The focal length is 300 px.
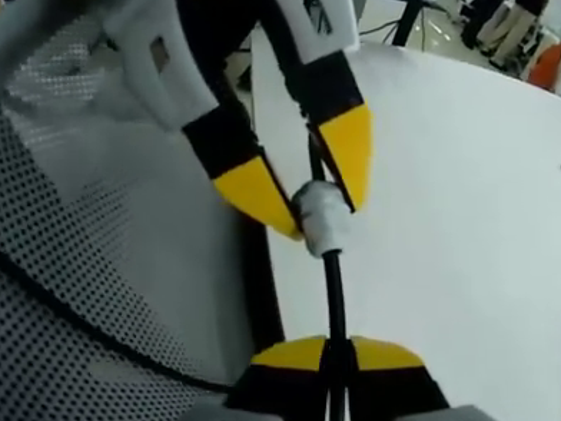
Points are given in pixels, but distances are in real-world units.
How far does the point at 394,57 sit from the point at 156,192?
50.0cm

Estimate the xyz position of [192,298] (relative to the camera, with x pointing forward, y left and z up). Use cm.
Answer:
(23.3, 7.4, -7.1)

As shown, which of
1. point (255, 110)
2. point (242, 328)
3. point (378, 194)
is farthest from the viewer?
point (255, 110)

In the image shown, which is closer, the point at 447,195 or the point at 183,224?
the point at 183,224

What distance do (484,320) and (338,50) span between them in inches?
11.05

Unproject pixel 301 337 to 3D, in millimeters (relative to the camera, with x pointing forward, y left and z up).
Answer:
(222, -13, -99)

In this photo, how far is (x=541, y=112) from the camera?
0.530 metres

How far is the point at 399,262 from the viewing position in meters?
0.266

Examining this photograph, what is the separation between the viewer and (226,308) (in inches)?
9.17

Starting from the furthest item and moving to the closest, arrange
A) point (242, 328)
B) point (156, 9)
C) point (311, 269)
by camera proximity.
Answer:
point (311, 269)
point (242, 328)
point (156, 9)

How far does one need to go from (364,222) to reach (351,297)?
79mm

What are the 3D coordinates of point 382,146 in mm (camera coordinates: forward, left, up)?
(353, -125, 80)

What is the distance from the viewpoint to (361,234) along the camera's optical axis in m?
0.280

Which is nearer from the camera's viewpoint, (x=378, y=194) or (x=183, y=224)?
(x=183, y=224)

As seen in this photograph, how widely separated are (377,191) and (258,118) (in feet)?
0.548

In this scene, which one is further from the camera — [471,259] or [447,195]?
[447,195]

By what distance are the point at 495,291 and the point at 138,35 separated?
0.354 metres

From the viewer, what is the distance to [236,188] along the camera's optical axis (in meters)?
0.117

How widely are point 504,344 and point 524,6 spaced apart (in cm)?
400.6

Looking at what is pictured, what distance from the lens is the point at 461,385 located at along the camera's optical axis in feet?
0.648

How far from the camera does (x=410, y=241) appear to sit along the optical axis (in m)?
0.280

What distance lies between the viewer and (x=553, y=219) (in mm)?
320

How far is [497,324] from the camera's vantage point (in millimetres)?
230
